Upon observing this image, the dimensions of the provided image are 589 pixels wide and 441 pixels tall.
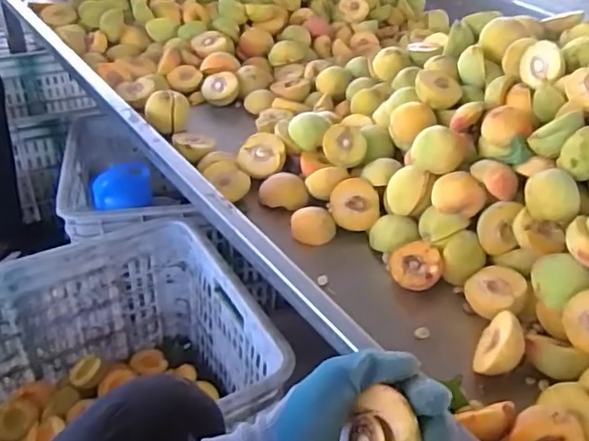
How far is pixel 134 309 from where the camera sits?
3.257 ft

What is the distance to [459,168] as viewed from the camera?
64.8 cm

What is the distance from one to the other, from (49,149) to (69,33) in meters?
0.255

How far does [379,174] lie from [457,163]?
11.5 cm

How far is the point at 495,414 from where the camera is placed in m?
0.454

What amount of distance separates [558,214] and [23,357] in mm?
786

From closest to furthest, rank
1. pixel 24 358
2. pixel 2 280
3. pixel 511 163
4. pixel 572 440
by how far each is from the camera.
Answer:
pixel 572 440 → pixel 511 163 → pixel 2 280 → pixel 24 358

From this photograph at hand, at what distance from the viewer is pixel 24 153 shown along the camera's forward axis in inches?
48.99

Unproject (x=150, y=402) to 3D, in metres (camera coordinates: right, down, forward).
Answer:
(-0.106, 0.137, 0.459)

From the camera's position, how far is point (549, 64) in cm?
68.7

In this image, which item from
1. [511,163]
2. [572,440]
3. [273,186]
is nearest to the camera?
[572,440]

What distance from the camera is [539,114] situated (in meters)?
0.659

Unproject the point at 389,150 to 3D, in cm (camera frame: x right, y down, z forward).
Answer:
(13.1, -9.4, 76.3)

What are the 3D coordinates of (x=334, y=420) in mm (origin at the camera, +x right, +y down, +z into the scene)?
(27, 123, 363)

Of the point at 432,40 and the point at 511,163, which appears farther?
the point at 432,40

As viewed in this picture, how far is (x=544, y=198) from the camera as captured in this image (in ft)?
1.874

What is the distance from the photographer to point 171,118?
2.843ft

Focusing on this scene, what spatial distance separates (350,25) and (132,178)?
0.538 m

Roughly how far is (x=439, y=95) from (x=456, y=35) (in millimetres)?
166

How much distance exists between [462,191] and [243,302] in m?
0.340

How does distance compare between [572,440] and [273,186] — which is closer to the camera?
[572,440]

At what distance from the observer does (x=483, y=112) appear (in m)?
0.678

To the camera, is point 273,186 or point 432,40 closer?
point 273,186
